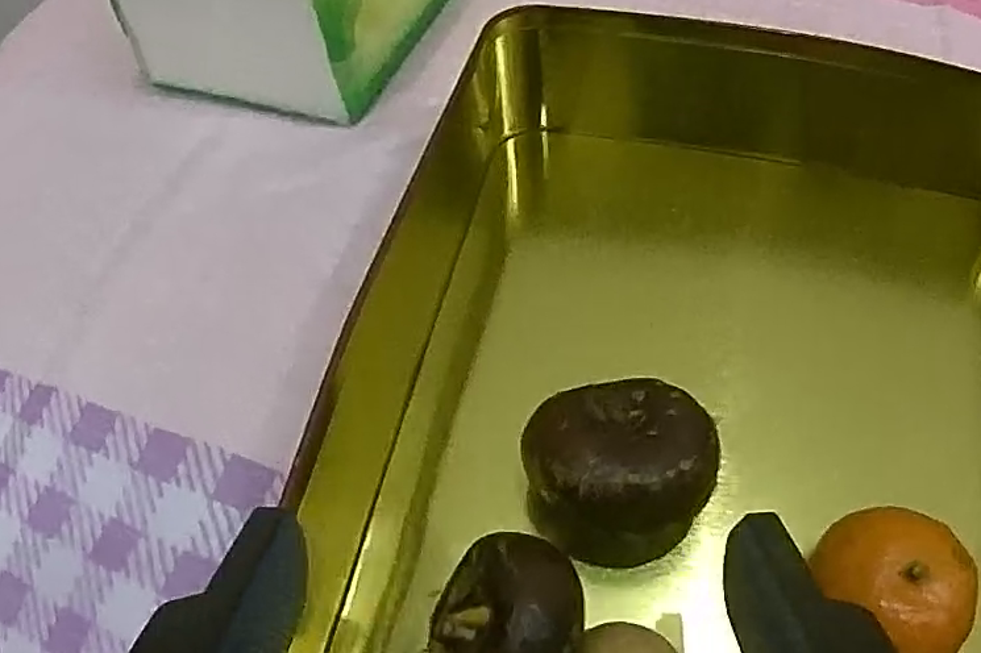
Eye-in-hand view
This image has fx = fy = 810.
Prompt: Would the gold tin at (x=885, y=261) sit on the left once the photo is rotated through 180 degrees?
Response: yes

Prompt: Relative to the gold tin at (x=885, y=261), is steering to the left a move toward or away from it?
Response: away from

